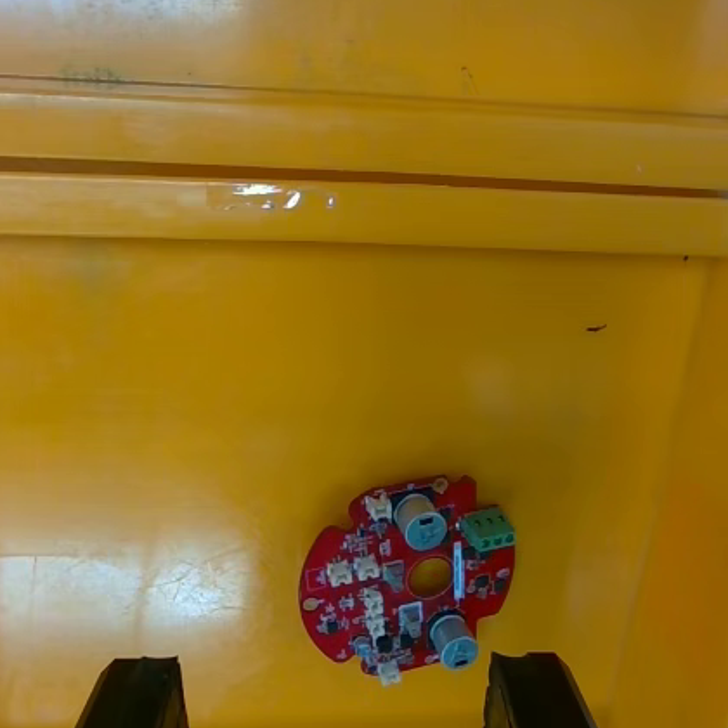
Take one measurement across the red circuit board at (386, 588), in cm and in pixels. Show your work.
True span: about 7.5 cm
Edges: (317, 644), (462, 528)
Span in pixels = sqrt((462 - 317)^2 + (644 - 528)^2) = 186 px
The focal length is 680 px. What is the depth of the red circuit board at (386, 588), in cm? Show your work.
Distance = focal length * true span / span in pixels = 680 * 7.5 / 186 = 27.4 cm
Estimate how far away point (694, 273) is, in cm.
24.9
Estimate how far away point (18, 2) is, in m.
0.203
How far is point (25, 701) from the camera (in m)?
0.288
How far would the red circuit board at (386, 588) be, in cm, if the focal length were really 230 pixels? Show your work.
Distance = focal length * true span / span in pixels = 230 * 7.5 / 186 = 9.3 cm
